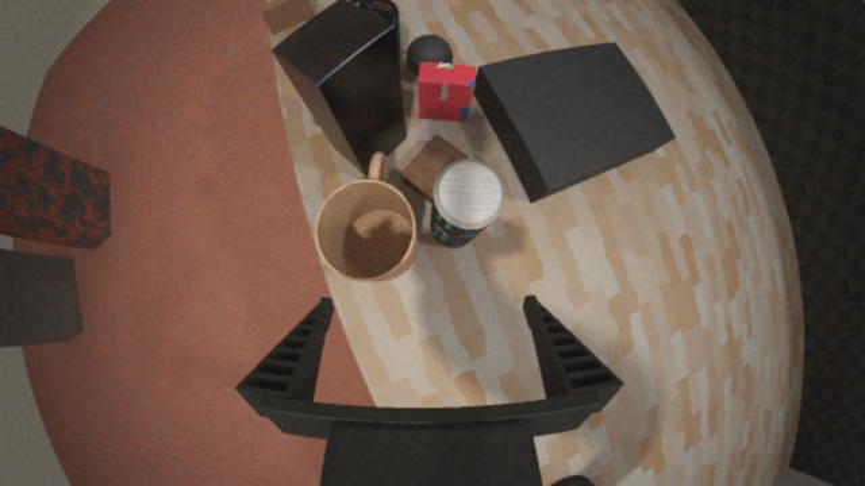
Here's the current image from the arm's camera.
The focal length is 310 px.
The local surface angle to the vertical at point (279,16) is 0 deg.
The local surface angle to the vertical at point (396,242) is 90 deg.
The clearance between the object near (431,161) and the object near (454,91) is 0.031 m.
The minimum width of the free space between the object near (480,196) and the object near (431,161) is 0.007 m.
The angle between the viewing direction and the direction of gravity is 7 deg.
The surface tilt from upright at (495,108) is 1 deg.
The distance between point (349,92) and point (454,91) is 0.137 m.
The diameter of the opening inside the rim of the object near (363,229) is 0.078 m.
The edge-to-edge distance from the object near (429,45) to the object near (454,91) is 0.022 m.
